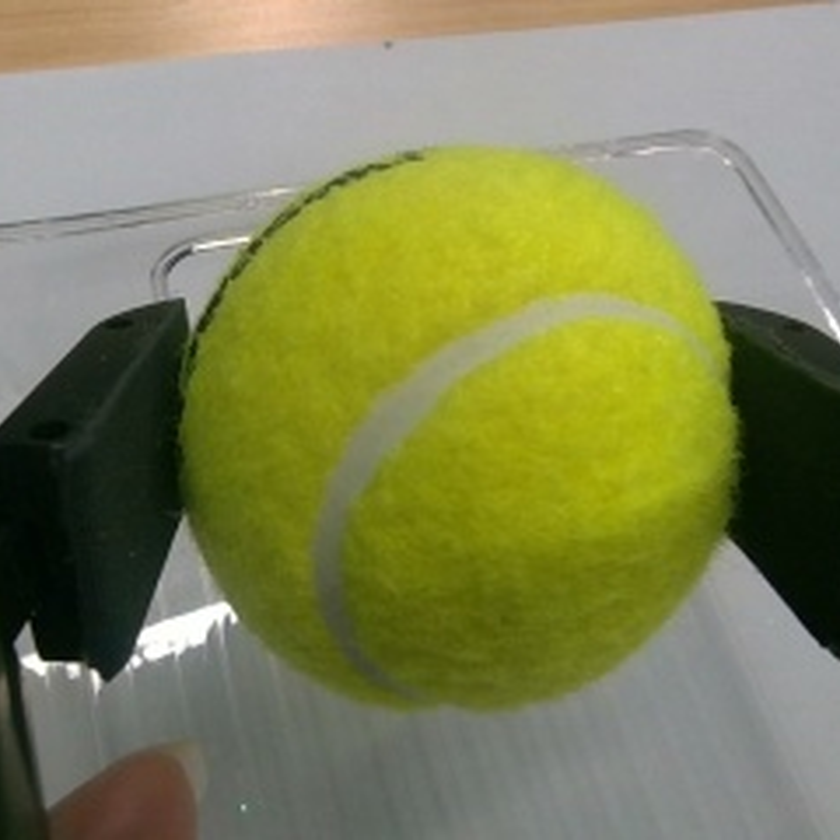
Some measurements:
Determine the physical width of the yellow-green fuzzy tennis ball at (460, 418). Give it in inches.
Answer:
2.5in
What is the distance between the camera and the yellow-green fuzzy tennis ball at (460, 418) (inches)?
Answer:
2.9in
